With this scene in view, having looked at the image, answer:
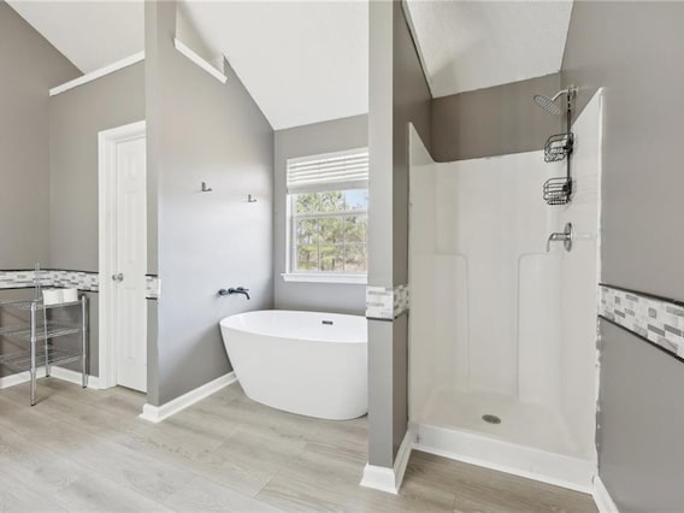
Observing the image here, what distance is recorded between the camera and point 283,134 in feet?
10.7

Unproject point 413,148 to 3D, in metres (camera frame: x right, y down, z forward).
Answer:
(0.43, -0.64, 1.82)

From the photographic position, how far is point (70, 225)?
9.23ft

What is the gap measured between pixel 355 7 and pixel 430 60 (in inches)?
25.3

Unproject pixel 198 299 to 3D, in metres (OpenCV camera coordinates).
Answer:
(-1.13, 0.34, 2.45)

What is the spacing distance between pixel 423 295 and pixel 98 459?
2.07 metres

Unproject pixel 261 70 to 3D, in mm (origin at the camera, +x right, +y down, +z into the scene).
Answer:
(-713, -1664, 2775)

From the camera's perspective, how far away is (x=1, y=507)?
1389mm

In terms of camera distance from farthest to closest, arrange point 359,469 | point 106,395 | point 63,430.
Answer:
point 106,395
point 63,430
point 359,469

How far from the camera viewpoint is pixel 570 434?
5.73 feet

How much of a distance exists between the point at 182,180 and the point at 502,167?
237cm

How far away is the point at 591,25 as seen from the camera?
4.76ft

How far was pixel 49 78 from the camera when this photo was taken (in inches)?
115

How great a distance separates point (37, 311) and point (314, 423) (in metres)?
2.73

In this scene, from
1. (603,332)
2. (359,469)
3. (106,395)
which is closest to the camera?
(603,332)

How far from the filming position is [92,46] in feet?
9.42

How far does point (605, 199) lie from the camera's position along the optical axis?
1297mm

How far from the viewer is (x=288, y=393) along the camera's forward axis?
216cm

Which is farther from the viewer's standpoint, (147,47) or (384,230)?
(147,47)

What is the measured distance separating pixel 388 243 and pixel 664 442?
1.12 m

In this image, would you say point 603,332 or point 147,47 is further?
point 147,47

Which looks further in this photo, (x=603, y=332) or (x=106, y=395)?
(x=106, y=395)

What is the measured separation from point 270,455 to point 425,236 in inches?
63.6
